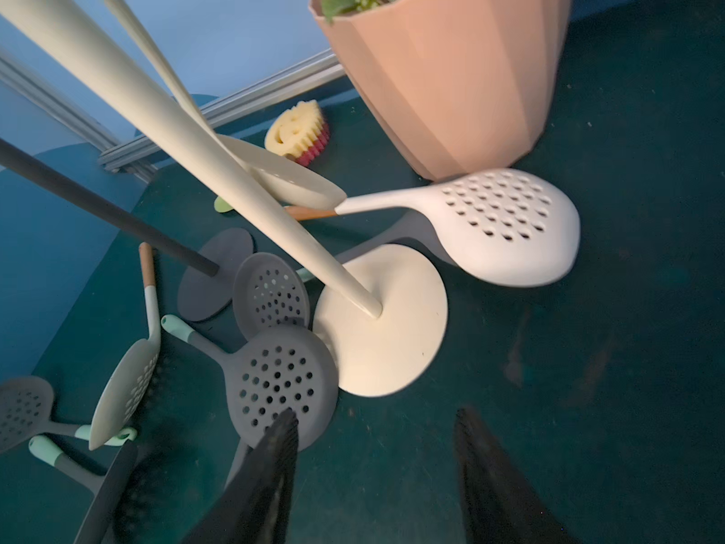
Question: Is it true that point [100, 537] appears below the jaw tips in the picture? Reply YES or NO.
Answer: YES

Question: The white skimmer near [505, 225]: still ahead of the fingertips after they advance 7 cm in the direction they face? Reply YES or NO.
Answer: YES

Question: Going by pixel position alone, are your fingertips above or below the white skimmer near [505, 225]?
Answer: below

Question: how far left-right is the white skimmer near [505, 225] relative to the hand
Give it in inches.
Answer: right: 3.9 in

